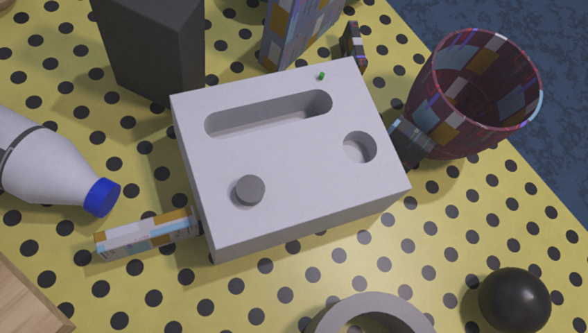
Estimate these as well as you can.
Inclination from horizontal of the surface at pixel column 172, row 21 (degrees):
0
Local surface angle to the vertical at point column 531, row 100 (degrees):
0
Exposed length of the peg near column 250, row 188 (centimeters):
1.0
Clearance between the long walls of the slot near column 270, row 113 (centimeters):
2.5
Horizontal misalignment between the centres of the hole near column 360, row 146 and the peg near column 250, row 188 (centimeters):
9.9
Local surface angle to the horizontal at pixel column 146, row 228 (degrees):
0
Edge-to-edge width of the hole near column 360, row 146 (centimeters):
2.9
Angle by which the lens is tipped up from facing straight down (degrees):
24
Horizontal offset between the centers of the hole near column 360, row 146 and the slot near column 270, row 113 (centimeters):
7.8
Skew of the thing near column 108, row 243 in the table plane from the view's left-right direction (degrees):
20
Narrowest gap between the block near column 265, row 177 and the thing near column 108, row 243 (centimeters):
0.5
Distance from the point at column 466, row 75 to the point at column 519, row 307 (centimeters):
21.6
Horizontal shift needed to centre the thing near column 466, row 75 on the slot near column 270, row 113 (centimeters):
17.6
